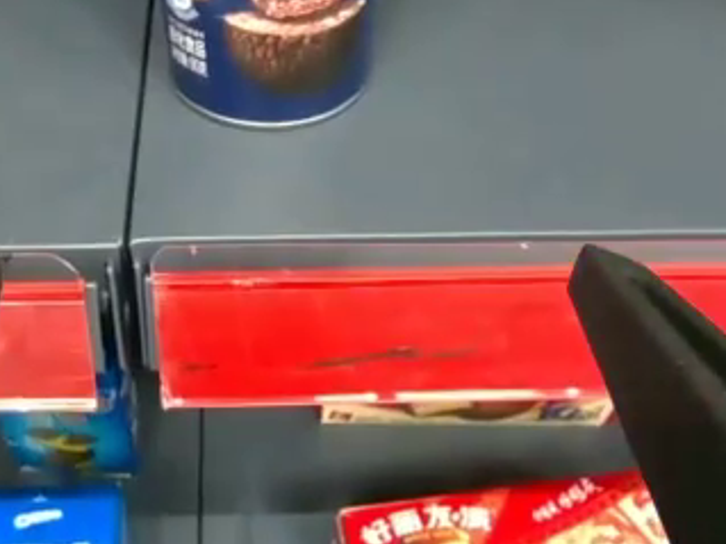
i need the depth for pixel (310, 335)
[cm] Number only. 21.1
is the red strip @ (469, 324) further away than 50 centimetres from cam no
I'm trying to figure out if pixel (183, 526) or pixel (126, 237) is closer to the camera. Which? pixel (126, 237)
